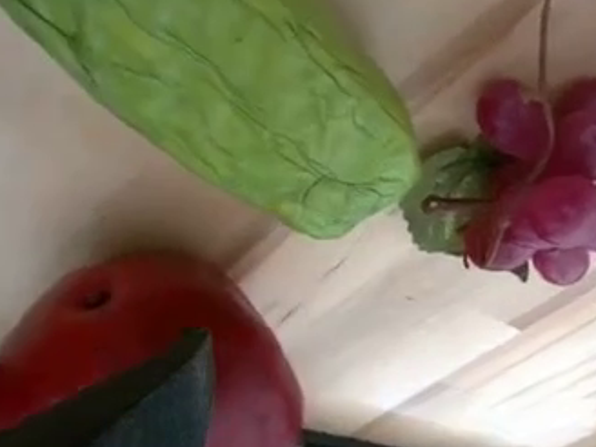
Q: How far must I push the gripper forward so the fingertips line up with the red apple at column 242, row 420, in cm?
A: about 2.7 centimeters
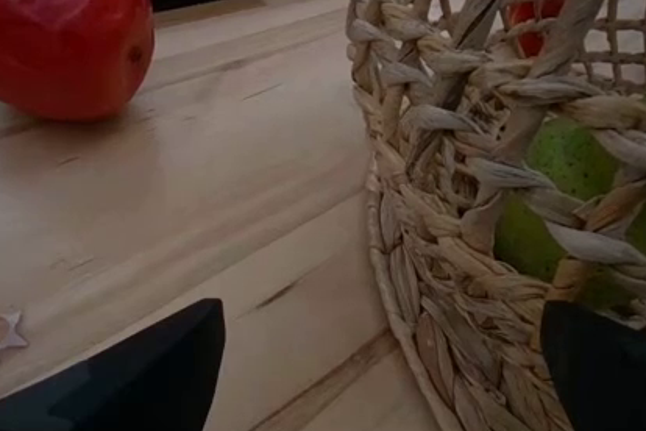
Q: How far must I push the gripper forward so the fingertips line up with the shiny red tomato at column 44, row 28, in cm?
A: about 12.1 centimeters
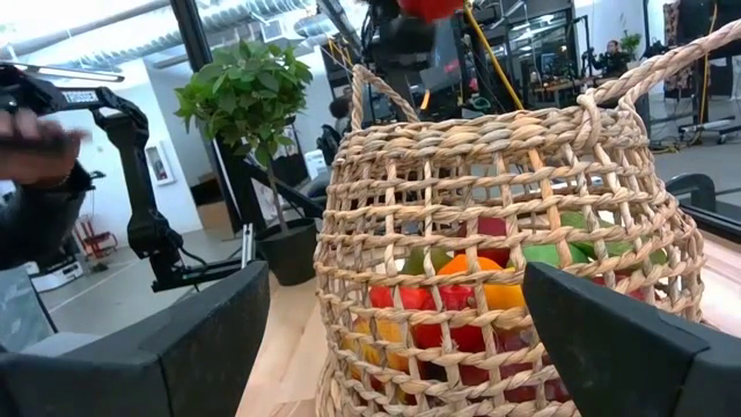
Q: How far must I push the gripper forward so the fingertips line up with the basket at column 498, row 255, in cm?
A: about 11.3 centimeters
